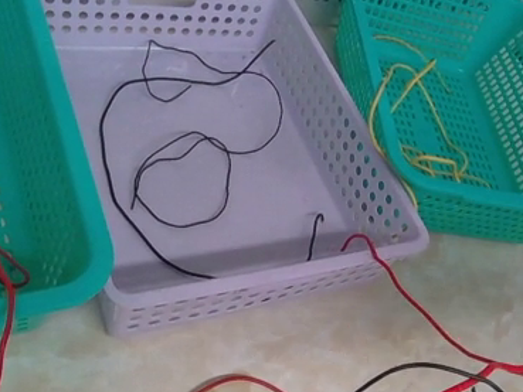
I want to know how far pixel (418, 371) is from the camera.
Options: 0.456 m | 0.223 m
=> 0.456 m
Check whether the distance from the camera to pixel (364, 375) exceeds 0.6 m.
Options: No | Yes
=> No
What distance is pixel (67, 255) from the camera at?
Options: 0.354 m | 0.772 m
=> 0.354 m
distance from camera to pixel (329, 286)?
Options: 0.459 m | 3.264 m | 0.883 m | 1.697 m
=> 0.459 m
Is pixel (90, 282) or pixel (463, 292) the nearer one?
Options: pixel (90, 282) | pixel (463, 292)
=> pixel (90, 282)
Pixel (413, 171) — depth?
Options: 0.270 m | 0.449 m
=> 0.449 m
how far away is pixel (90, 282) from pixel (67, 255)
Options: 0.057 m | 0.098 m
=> 0.057 m
